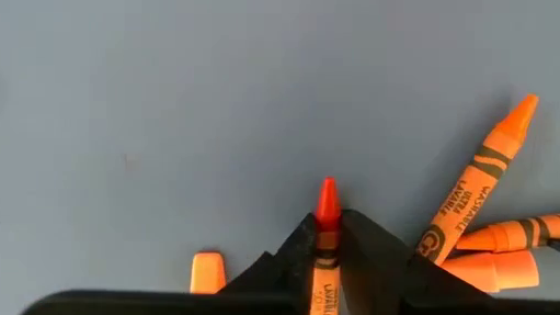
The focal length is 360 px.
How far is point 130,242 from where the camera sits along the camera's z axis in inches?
4.21

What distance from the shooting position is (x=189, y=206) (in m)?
0.104

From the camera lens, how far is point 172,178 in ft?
0.335

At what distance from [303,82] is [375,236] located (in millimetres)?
43

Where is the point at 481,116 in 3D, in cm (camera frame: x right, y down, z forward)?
(5.4, -1.1, 9.3)

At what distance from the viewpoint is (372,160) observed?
0.320ft

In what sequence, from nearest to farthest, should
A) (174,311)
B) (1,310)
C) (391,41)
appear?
(174,311)
(391,41)
(1,310)

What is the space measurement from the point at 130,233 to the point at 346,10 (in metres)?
0.088

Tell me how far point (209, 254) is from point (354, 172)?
0.049m

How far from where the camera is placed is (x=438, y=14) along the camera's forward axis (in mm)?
89

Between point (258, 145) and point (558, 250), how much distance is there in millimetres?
88

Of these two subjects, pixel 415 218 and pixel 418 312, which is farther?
pixel 415 218

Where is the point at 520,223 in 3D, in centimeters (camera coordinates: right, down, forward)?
(6.7, 1.8, 9.7)

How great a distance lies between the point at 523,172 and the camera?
0.312 feet

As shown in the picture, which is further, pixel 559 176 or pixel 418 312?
pixel 559 176

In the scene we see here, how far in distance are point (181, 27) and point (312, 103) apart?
0.040 meters

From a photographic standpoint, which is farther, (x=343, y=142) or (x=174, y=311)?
(x=343, y=142)

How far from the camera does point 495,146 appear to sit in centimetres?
9.2

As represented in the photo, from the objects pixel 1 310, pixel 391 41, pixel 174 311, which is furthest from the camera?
pixel 1 310

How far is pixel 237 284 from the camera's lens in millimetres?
61

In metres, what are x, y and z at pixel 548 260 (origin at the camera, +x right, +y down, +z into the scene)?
(0.079, 0.030, 0.101)

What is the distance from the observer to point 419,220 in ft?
0.328
